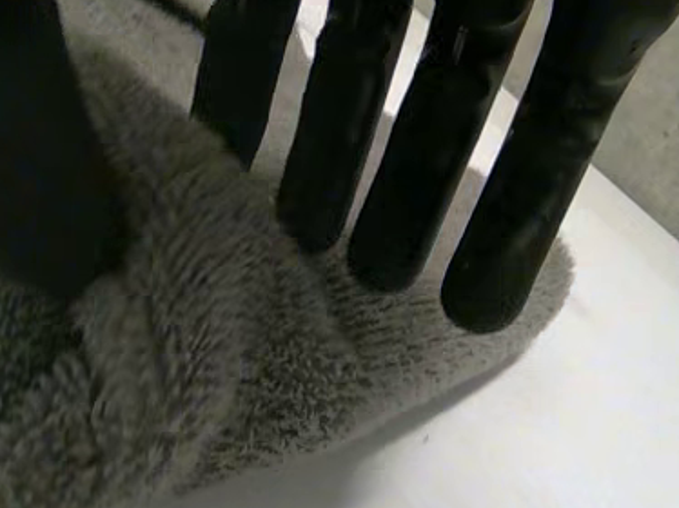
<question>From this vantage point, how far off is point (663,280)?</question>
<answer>52.0 cm.</answer>
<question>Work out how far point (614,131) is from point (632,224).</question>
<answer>10.6 cm.</answer>
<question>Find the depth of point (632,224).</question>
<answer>60.0 cm.</answer>
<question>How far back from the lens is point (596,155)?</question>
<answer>67.5 cm.</answer>
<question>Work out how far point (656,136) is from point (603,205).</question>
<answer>10.9 cm.</answer>
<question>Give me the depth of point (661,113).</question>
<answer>64.6 cm.</answer>
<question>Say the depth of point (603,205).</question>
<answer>58.7 cm.</answer>
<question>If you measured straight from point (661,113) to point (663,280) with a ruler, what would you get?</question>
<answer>19.2 cm.</answer>
